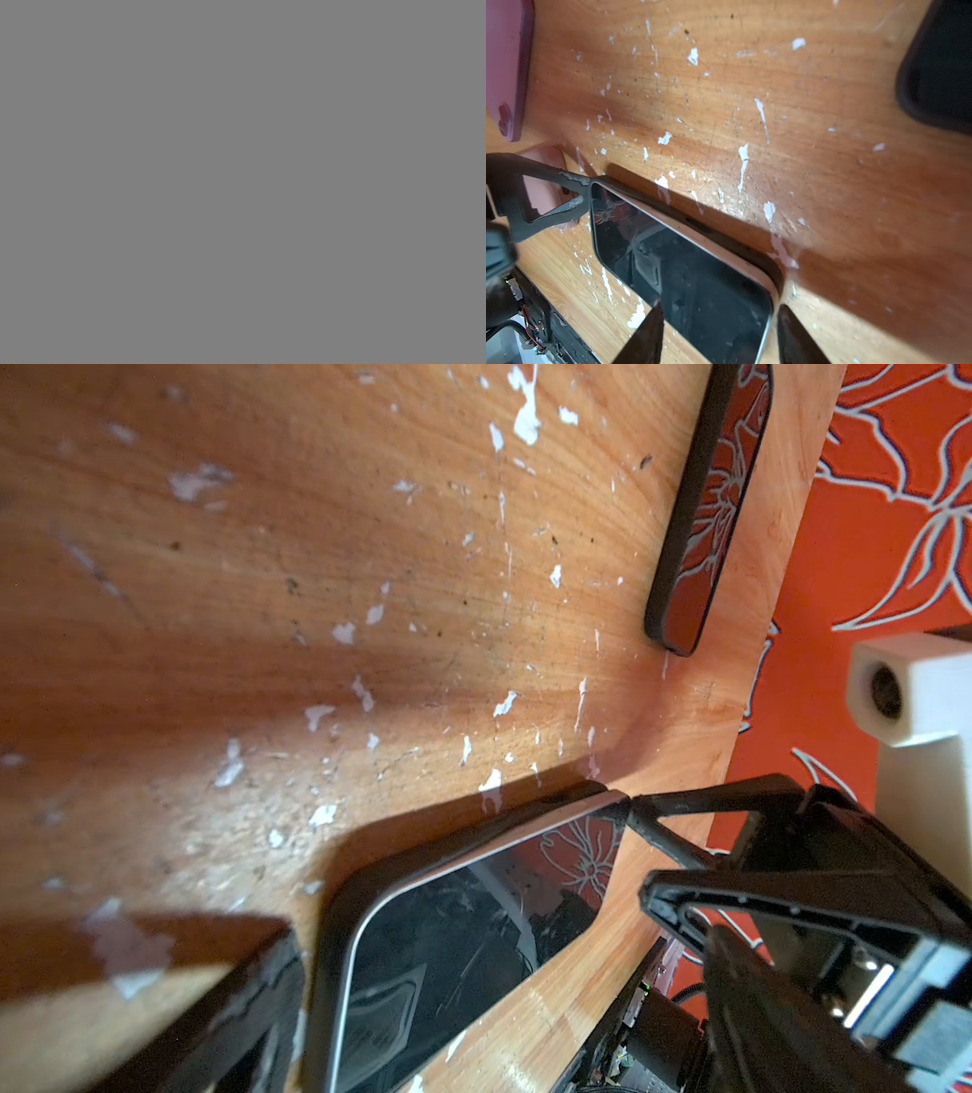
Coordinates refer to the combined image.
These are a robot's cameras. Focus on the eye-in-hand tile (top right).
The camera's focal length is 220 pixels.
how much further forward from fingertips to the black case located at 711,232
0.040 metres.

